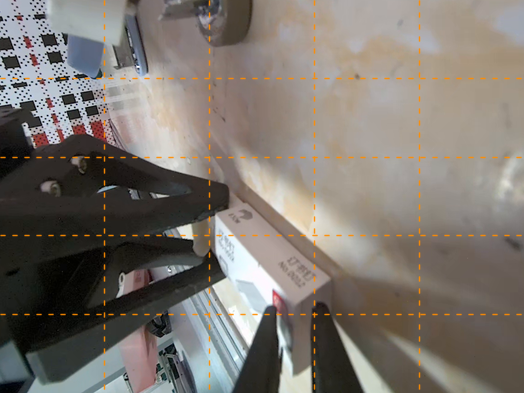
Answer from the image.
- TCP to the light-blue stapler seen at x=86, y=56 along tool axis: 6 in.
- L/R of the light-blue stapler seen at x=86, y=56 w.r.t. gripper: Left.
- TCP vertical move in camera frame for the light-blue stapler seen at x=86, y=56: Up.
